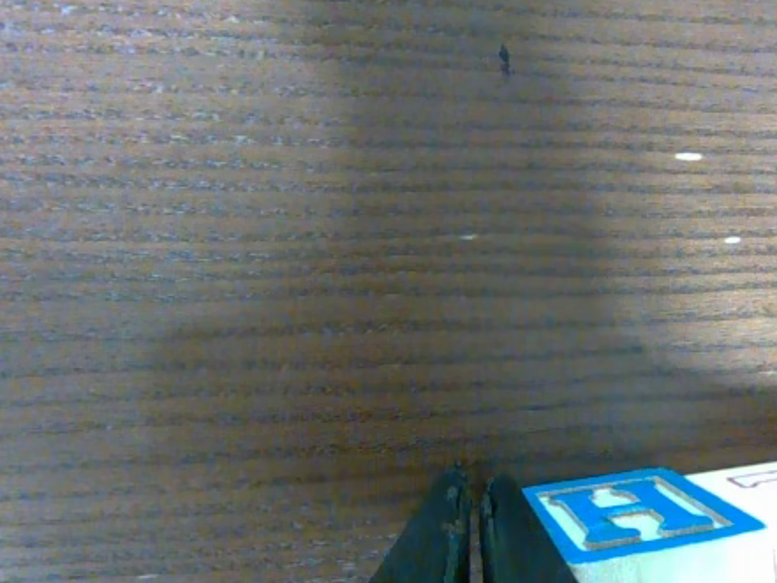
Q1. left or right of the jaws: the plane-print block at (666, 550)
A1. Right

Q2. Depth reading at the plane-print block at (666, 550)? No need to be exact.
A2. 75mm

